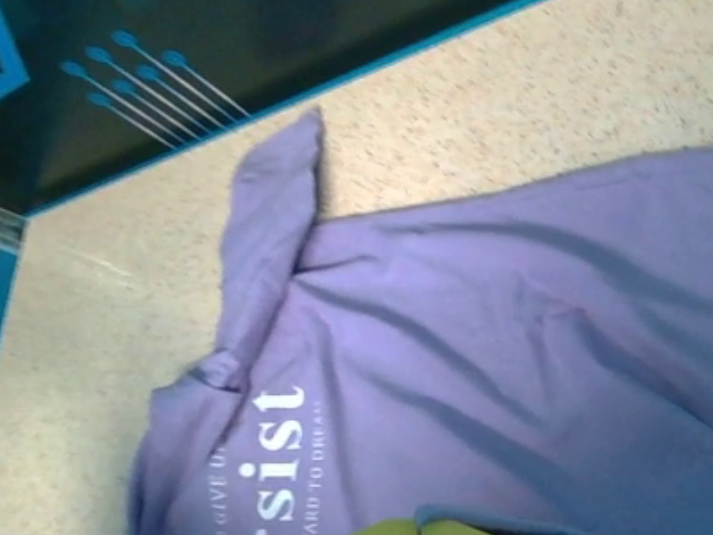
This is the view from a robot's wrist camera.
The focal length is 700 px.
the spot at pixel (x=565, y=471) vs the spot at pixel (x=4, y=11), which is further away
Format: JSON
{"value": "spot at pixel (x=4, y=11)"}

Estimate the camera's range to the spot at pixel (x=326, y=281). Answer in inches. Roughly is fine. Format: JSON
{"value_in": 22}

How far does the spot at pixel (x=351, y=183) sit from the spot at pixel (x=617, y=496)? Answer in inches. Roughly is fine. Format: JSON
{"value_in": 13}

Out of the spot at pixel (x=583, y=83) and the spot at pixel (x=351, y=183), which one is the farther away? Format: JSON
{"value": "spot at pixel (x=351, y=183)"}

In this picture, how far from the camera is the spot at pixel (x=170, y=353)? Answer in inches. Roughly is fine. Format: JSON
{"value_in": 25}

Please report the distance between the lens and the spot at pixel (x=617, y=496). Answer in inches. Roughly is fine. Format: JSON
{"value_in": 14}

